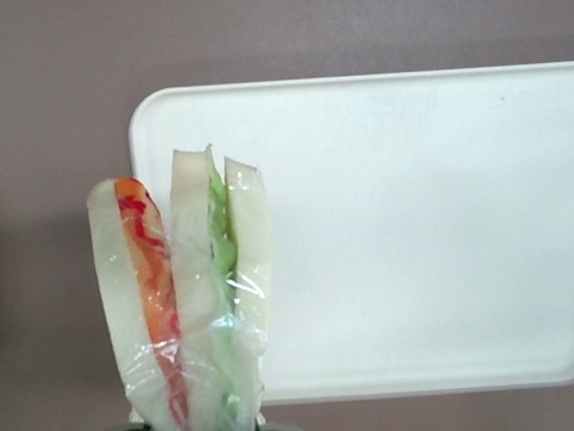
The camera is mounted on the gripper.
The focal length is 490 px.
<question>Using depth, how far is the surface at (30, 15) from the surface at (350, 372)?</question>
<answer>The distance is about 380 millimetres.</answer>
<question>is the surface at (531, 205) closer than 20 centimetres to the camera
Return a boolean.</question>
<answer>false</answer>
